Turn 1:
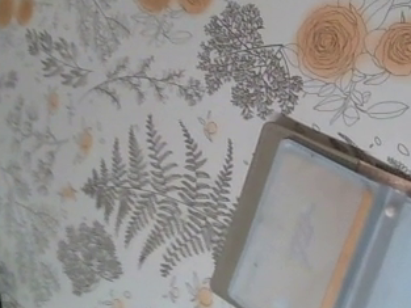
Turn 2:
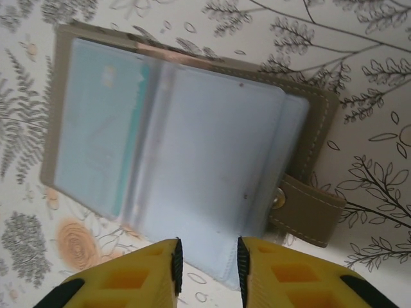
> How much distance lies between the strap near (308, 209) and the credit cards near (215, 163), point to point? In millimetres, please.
43mm
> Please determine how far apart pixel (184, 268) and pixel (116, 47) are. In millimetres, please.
129mm
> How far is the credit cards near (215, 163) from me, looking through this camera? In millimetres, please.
115mm
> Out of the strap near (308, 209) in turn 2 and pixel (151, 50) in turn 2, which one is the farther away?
pixel (151, 50) in turn 2
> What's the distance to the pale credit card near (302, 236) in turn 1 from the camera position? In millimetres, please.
262mm
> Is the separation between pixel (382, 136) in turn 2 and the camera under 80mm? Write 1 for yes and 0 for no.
0
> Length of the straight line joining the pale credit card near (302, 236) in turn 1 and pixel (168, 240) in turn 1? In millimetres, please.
105mm
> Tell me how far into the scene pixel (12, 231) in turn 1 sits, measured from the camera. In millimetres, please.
461mm
